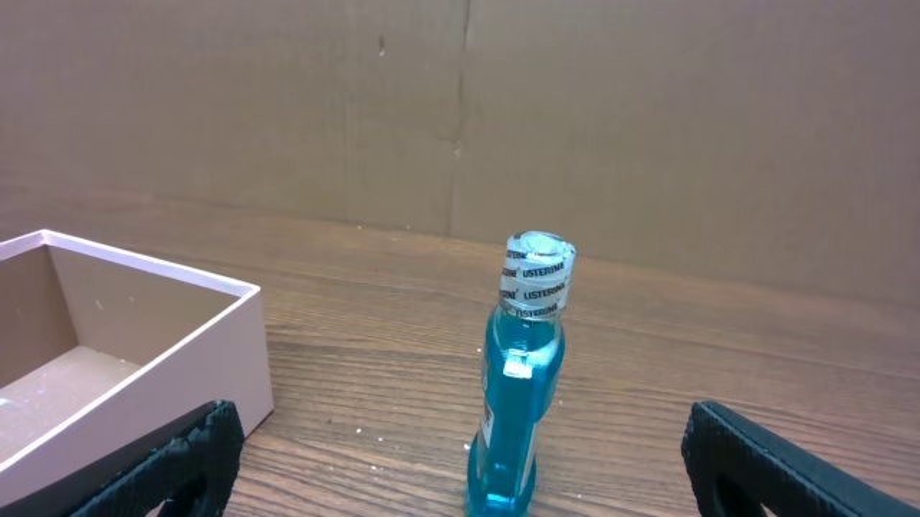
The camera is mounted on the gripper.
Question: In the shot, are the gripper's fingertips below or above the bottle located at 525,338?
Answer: below

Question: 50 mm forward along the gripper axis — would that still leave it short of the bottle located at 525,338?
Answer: yes

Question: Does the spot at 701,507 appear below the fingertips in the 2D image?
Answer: yes

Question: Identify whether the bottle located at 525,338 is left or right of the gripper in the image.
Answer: right

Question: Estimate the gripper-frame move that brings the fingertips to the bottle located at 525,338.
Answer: 30 mm right; 47 mm down; 100 mm forward

